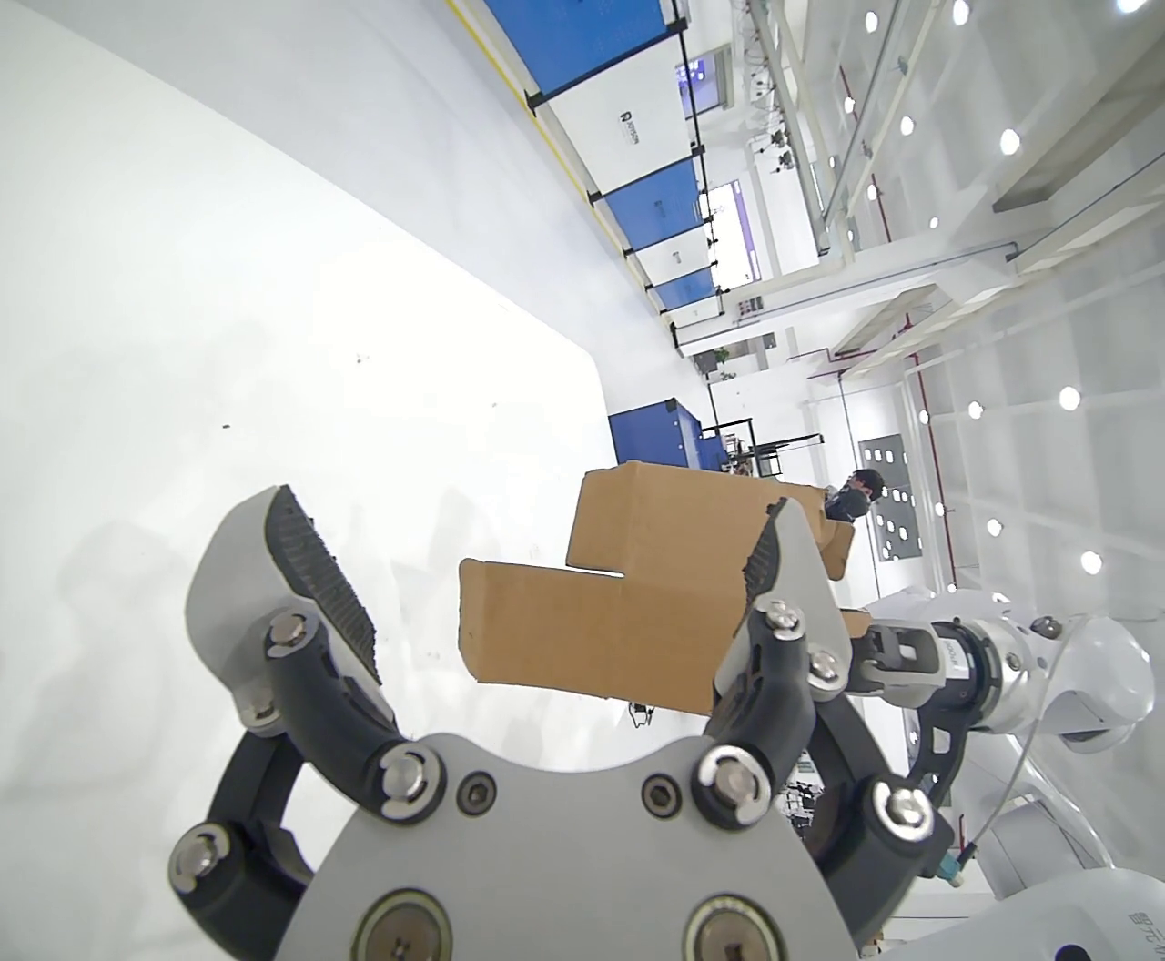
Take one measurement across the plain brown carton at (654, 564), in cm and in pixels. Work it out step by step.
Actual span: about 14.2 cm
Opposite edges: (634, 701), (669, 467)
Span in pixels = sqrt((669 - 634)^2 + (701 - 467)^2) = 237 px
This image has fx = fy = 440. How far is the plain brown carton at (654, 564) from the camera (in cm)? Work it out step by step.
Distance from the camera = focal length * actual span / span in pixels = 440 * 14.2 / 237 = 26.4 cm
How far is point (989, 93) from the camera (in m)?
3.552
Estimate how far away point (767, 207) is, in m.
5.770
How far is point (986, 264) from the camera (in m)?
4.632
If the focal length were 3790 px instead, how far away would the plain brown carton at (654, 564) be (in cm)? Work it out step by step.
Distance from the camera = focal length * actual span / span in pixels = 3790 * 14.2 / 237 = 227.1 cm
